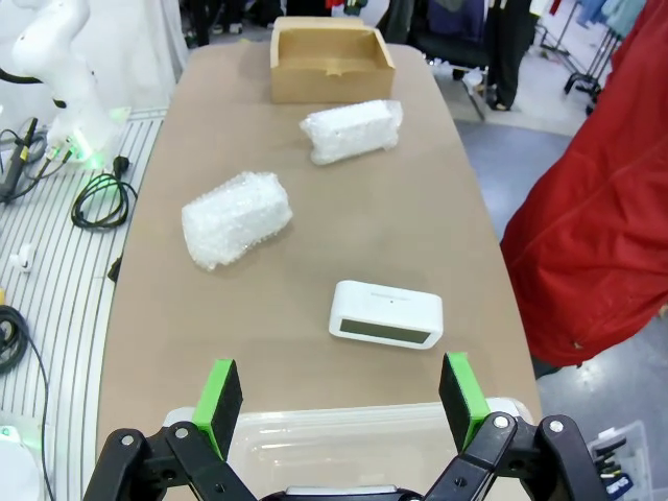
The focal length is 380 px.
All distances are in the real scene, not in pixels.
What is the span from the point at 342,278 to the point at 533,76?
10.270 feet

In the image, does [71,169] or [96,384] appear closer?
[96,384]

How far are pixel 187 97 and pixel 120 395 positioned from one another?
61.2cm

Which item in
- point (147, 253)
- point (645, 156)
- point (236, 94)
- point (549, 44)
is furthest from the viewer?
point (549, 44)

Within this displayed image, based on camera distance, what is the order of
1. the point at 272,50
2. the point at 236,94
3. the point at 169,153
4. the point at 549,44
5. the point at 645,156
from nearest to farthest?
the point at 645,156, the point at 169,153, the point at 272,50, the point at 236,94, the point at 549,44

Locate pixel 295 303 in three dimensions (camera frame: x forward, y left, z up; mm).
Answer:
(510, 52, -60)

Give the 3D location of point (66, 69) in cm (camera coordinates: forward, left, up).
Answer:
(59.1, 57.3, 40.5)

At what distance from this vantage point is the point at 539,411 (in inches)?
17.53

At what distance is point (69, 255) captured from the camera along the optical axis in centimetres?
66.5

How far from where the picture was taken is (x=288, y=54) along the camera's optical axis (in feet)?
2.634

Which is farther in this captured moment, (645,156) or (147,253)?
(147,253)

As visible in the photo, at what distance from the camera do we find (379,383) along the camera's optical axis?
46.0 cm

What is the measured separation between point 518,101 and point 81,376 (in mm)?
2911

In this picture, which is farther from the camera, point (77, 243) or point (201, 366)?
point (77, 243)

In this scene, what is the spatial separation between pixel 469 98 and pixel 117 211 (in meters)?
2.336

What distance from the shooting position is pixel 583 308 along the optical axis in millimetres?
552

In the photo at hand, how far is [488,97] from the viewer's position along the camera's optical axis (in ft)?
7.506

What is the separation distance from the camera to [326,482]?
1.298 feet

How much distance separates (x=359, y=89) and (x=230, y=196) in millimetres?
387

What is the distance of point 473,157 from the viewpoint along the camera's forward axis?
200.7cm

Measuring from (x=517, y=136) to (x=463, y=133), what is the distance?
1.311 feet

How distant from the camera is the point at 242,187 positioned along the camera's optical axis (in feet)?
1.655

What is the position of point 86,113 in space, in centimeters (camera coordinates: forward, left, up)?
(71.1, 58.3, 34.2)
